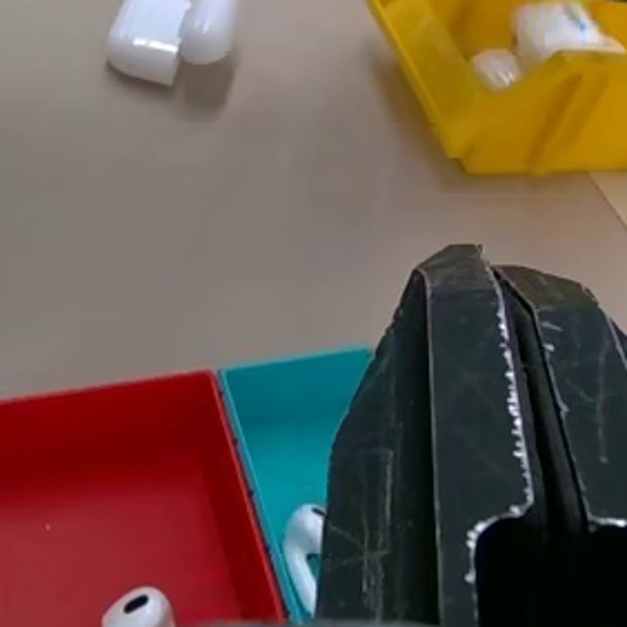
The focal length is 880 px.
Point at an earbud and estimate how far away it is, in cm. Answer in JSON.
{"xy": [296, 568], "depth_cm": 24.5}
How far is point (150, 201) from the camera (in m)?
0.339
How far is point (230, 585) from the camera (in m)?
0.243
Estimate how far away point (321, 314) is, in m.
0.326
